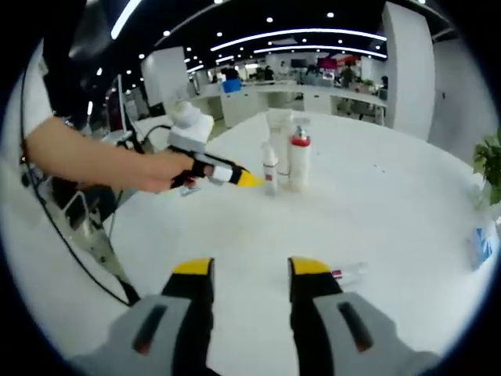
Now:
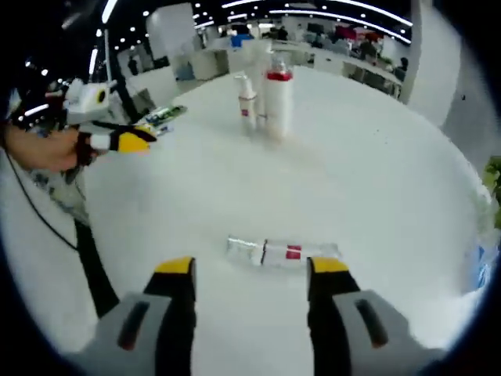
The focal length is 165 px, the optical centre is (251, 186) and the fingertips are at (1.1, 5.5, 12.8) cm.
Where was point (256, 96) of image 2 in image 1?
[278, 161]
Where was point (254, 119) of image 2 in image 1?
[276, 182]
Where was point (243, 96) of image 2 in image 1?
[267, 164]
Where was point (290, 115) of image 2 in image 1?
[309, 172]
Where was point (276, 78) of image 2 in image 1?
[298, 144]
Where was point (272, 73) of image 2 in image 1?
[294, 140]
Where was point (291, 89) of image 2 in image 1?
[310, 151]
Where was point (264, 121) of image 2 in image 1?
[286, 179]
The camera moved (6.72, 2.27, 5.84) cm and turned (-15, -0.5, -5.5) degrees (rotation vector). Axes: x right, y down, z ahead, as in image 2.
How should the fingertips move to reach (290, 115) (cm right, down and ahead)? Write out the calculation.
Match in image 1: (309, 172)
Lens distortion: small
With the camera's turn undone = (309, 172) rotated by (15, 0.5, 5.5) degrees = (317, 133)
Parallax in x = 317 - 290 = 27 px
Pixels from centre = 317 - 251 = 66 px
Depth = (focal length * move right - pixels from centre * move ahead) / parallax = (165 * 6.72 - 66 * 5.84) / 27 = (1108.8 - 385.44) / 27 = 723.36 / 27 = 26.8 cm
Right of the camera ~ 6.9 cm
Down from the camera ~ -12.6 cm
From the fingertips = (right, down, depth) - fingertips = (6.9, -12.6, 26.8) - (1.1, 5.5, 12.8) = (5.8, -18.1, 14.0) cm
Between the fingers? no
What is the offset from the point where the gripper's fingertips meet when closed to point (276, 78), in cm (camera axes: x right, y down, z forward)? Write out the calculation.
Match in image 1: (298, 144)
Lens distortion: large, but it mostly cancels out here
With the camera's turn undone = (298, 144) rotated by (15, 0.5, 5.5) degrees = (311, 99)
Parallax in x = 311 - 276 = 35 px
Pixels from centre = 311 - 251 = 60 px
Depth = (focal length * move right - pixels from centre * move ahead) / parallax = (165 * 6.72 - 60 * 5.84) / 35 = (1108.8 - 350.4) / 35 = 758.4 / 35 = 21.7 cm
Right of the camera ~ 4.0 cm
Down from the camera ~ -17.0 cm
From the fingertips = (right, down, depth) - fingertips = (4.0, -17.0, 21.7) - (1.1, 5.5, 12.8) = (2.9, -22.5, 8.9) cm
Between the fingers? no
